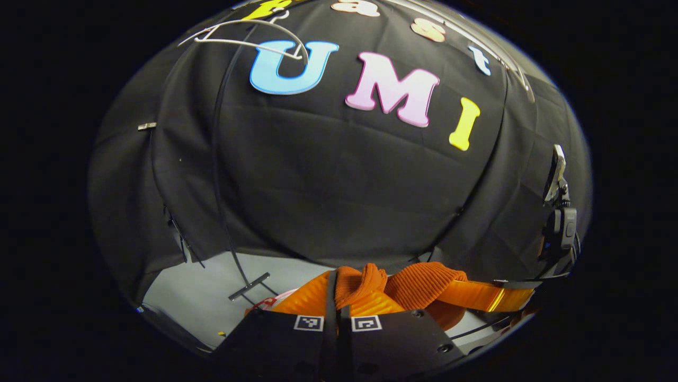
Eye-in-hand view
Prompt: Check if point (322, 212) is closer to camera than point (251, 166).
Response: no

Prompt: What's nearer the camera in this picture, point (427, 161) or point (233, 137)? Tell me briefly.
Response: point (233, 137)

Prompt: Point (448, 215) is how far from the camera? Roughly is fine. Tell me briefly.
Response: 82 centimetres.

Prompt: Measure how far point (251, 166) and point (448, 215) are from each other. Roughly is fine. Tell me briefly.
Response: Somewhere around 103 centimetres.

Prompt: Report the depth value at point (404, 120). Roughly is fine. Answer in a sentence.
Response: It's about 55 centimetres away.

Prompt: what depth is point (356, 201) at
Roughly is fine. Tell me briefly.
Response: Approximately 71 centimetres.

